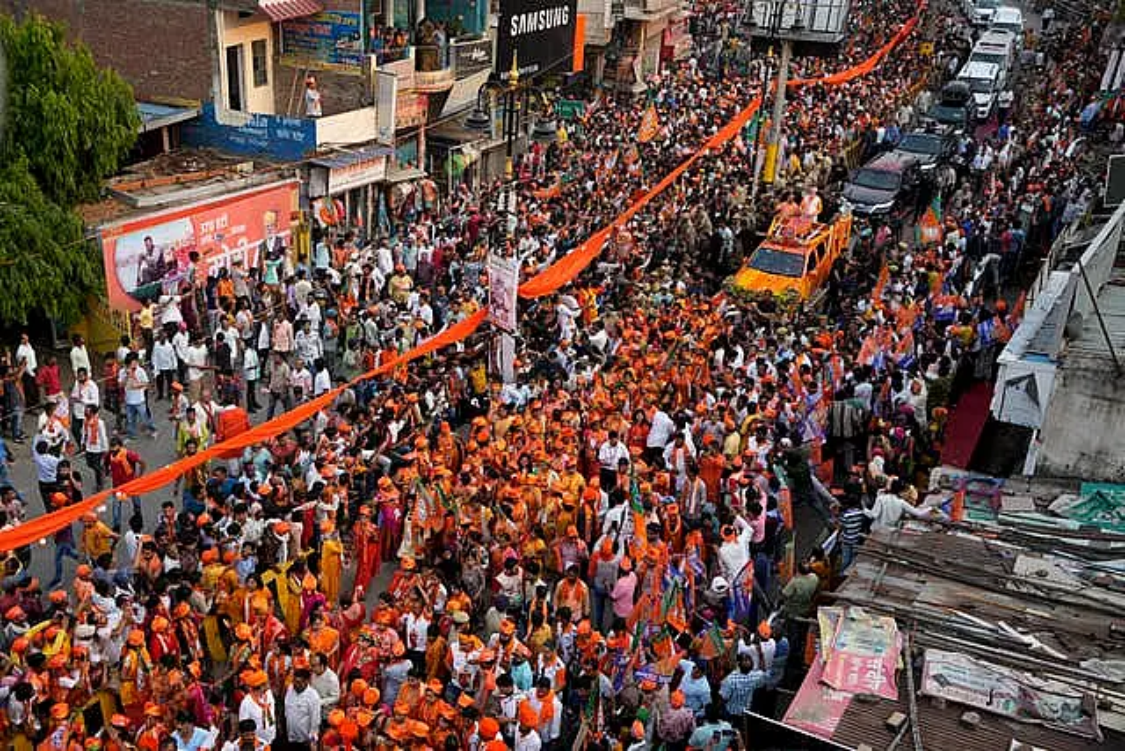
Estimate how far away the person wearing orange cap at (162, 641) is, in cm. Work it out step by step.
Endpoints: (159, 615), (159, 661)
True size ≈ 37.0 cm
Size in pixels = 661 − 615 = 46 px
Focal length ≈ 1160 px
Distance = focal length × true size / size in pixels = 1160 × 37.0 / 46 = 933.0 cm
